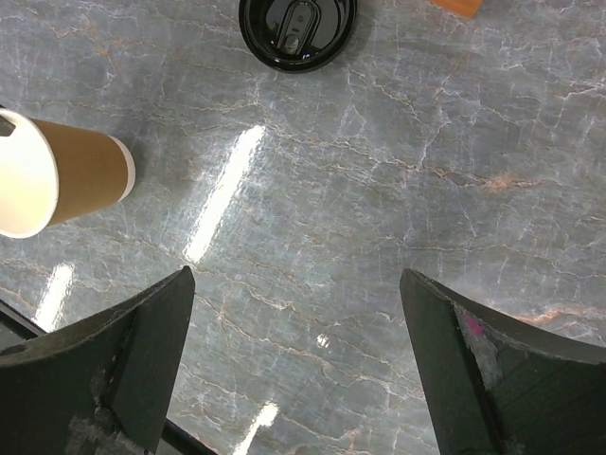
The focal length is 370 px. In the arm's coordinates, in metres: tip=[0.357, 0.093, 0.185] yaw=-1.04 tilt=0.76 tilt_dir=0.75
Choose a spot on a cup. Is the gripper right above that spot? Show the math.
Cup: at (63, 172)
Spot straight below the gripper: (339, 227)
Offset right in the image ≈ -0.179 m
Offset up in the image ≈ 0.047 m
Image right, in the arm's axes = (cos(yaw), sin(yaw)) = (cos(-1.04), sin(-1.04)) = (0.506, -0.862)
Image up, in the arm's axes = (-sin(yaw), cos(yaw)) = (0.862, 0.506)
Move = offset right · image right + offset up · image up = -0.179 · (0.506, -0.862) + 0.047 · (0.862, 0.506) = (-0.050, 0.178) m
Goal = tip + move = (0.357, 0.093) + (-0.050, 0.178) = (0.307, 0.271) m
Distance to move = √((-0.050)² + 0.178²) = 0.185 m
Lined up (within 0.02 m)? 0.185 ≥ 0.02, so no
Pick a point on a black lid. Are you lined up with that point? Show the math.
Black lid: at (295, 35)
Spot straight below the gripper: (339, 227)
Offset right in the image ≈ -0.033 m
Offset up in the image ≈ 0.155 m
Image right, in the arm's axes = (cos(yaw), sin(yaw)) = (cos(-1.04), sin(-1.04)) = (0.506, -0.862)
Image up, in the arm's axes = (-sin(yaw), cos(yaw)) = (0.862, 0.506)
Move = offset right · image right + offset up · image up = -0.033 · (0.506, -0.862) + 0.155 · (0.862, 0.506) = (0.117, 0.107) m
Goal = tip + move = (0.357, 0.093) + (0.117, 0.107) = (0.474, 0.200) m
Distance to move = √(0.117² + 0.107²) = 0.159 m
Lined up (within 0.02 m)? 0.159 ≥ 0.02, so no
